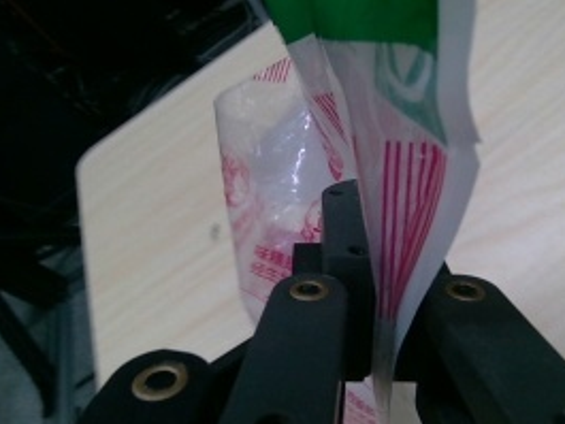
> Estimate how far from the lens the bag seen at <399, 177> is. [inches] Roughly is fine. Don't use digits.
three inches
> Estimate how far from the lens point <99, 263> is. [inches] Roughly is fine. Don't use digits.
fifteen inches
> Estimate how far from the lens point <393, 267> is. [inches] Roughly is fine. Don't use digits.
three inches
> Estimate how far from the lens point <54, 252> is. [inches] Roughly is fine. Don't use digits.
fifty-nine inches
